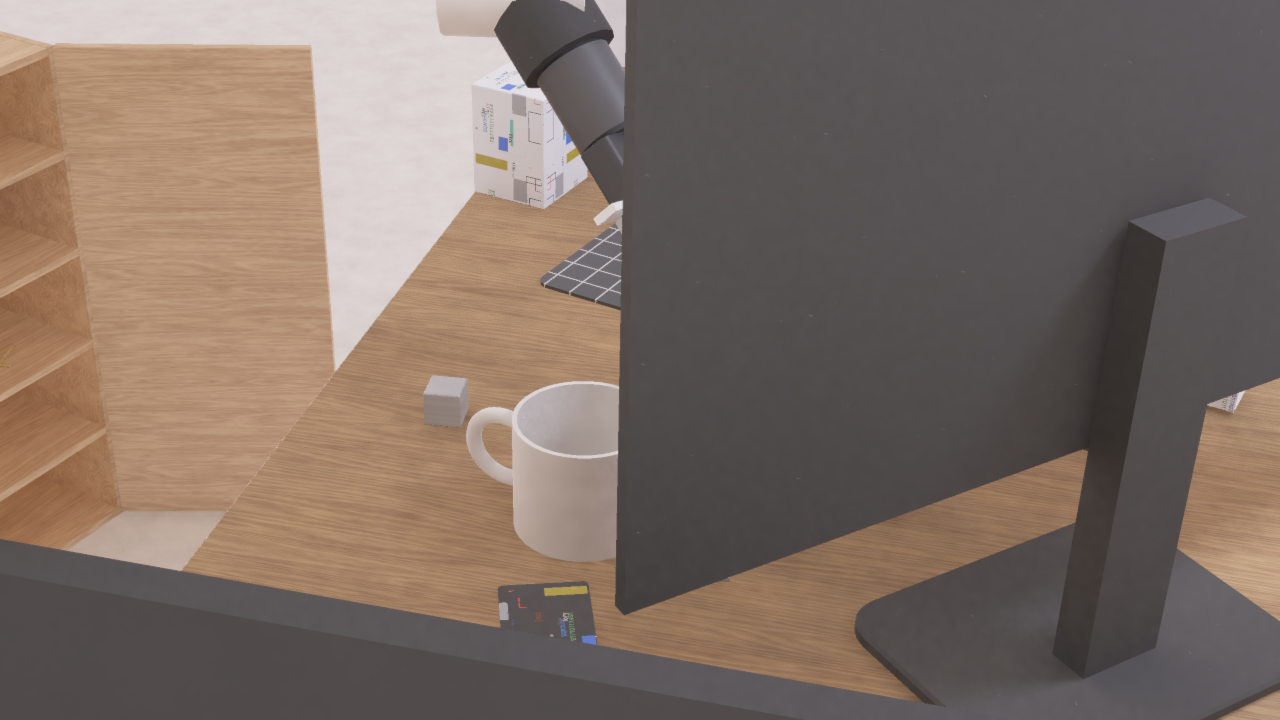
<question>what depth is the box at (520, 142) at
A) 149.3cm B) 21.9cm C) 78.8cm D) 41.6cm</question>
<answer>A</answer>
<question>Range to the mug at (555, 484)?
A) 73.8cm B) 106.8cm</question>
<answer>B</answer>
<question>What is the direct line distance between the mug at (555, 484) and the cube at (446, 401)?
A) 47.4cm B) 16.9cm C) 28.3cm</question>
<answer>B</answer>
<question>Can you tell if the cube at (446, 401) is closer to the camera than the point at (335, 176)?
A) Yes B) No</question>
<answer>A</answer>
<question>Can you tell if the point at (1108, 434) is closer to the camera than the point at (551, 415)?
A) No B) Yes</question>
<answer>B</answer>
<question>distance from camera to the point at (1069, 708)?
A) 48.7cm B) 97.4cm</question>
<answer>B</answer>
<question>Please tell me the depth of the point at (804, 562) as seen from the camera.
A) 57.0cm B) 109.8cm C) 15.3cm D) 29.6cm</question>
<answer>B</answer>
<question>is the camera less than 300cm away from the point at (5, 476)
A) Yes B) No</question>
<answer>A</answer>
